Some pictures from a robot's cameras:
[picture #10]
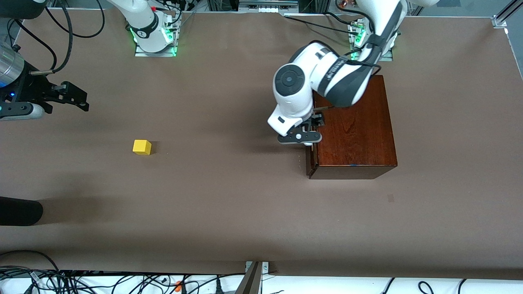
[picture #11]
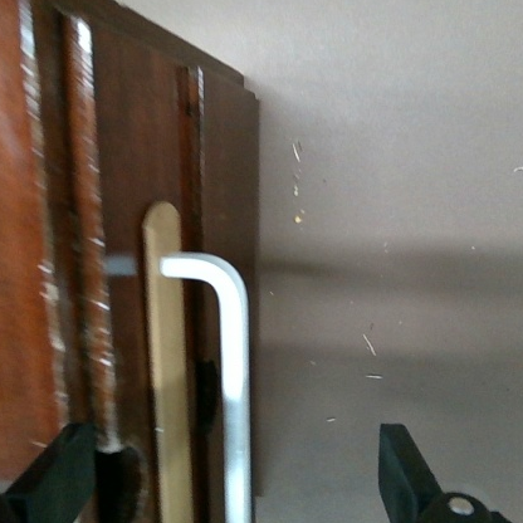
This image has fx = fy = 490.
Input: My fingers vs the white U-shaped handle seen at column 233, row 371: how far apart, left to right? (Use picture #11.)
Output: left 0.3 cm
